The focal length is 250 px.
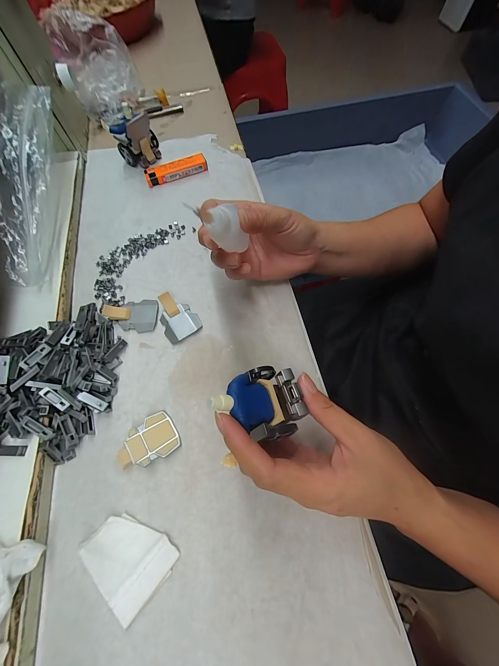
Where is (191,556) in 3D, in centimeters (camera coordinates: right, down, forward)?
(-4.1, 15.8, 18.0)

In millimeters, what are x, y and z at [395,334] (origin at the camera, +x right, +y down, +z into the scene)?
(169, 1, 295)

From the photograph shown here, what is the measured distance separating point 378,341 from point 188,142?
370 millimetres

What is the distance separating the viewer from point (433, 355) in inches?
9.67

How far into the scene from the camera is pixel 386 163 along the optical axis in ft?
2.29

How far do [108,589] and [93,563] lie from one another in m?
0.02

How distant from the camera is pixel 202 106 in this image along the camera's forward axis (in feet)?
1.32

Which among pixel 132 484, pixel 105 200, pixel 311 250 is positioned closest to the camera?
pixel 132 484

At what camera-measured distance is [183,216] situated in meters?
0.30

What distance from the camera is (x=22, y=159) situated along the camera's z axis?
236mm

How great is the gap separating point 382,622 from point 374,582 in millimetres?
20

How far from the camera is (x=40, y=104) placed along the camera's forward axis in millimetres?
258

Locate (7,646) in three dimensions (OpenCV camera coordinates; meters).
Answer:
(-0.141, 0.182, 0.148)

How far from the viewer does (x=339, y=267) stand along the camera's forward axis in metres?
0.27

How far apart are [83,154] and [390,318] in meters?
0.46

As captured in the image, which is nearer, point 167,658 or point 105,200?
point 167,658

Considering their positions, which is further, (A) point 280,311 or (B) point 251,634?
(A) point 280,311

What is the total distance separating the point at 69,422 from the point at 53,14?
0.48 metres

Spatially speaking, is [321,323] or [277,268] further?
[321,323]

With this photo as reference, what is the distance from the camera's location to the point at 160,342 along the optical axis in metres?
0.24

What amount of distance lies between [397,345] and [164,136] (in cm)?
42.5

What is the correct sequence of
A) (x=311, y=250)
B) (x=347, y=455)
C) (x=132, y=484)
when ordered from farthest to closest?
(x=311, y=250), (x=132, y=484), (x=347, y=455)

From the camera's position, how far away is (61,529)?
0.19 m
